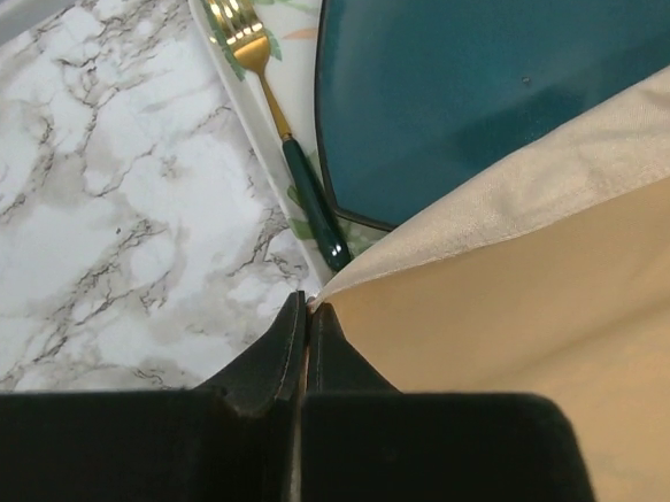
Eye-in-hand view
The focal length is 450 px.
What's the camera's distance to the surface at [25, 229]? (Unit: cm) 30.7cm
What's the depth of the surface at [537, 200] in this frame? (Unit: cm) 16.4cm
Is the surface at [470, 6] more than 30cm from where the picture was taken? no
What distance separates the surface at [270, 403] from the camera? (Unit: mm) 70mm
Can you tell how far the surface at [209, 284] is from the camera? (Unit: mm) 285mm
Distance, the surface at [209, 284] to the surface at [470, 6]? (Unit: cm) 22.0cm
